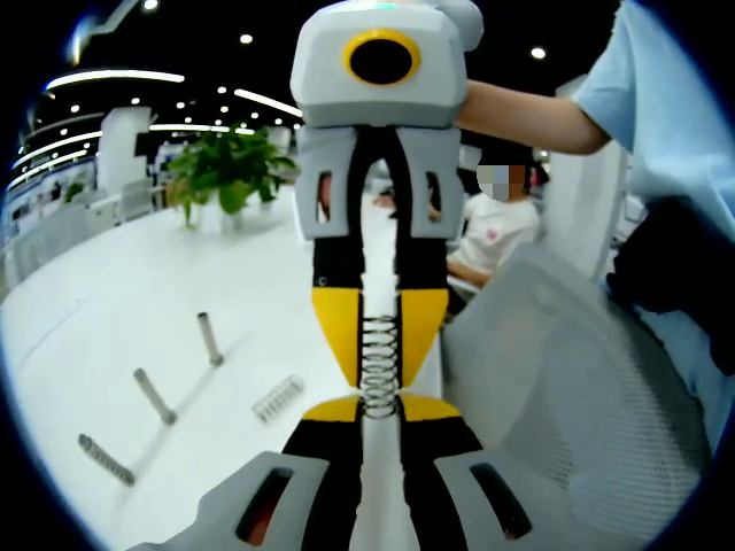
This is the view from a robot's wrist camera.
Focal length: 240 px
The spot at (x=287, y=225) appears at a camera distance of 67.5 centimetres.
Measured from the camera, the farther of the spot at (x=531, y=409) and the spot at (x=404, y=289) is the spot at (x=531, y=409).
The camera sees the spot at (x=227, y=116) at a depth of 373.7 centimetres.
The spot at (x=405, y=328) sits 10.1 centimetres from the camera.
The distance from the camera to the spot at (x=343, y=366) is 10.2 centimetres.
